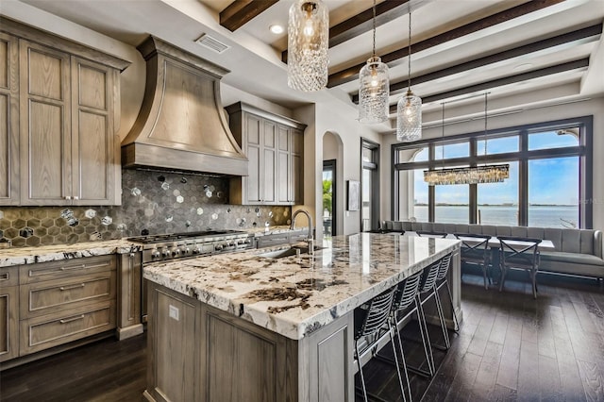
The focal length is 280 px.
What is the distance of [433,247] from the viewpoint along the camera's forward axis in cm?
261

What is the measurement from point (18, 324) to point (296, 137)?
4.20 m

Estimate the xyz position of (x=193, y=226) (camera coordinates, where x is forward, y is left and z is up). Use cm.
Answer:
(396, 152, -35)

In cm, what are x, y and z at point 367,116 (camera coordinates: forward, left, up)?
(256, -60, 77)

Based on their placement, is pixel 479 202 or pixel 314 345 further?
pixel 479 202

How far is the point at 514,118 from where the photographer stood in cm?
569

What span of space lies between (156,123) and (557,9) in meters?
4.21

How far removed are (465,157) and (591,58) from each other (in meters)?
2.73

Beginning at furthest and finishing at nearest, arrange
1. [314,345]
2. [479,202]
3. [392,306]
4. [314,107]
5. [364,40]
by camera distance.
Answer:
[479,202] > [314,107] > [364,40] > [392,306] > [314,345]

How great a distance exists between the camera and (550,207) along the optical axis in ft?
17.9

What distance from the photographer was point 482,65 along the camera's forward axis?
12.8 ft

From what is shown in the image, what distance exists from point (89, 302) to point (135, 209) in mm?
1137

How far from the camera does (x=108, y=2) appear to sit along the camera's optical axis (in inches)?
98.7

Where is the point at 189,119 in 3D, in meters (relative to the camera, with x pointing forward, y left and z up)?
(3.42, 1.37, 0.99)

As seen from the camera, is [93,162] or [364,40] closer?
[93,162]

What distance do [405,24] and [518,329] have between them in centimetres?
357

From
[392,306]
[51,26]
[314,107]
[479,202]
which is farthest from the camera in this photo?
[479,202]

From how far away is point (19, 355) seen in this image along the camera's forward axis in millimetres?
2219

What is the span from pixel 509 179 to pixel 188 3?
642cm

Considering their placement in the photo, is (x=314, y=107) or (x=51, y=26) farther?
(x=314, y=107)

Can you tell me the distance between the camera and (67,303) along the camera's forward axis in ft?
8.02

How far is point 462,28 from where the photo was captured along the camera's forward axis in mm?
3131

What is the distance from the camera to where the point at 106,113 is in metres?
2.88
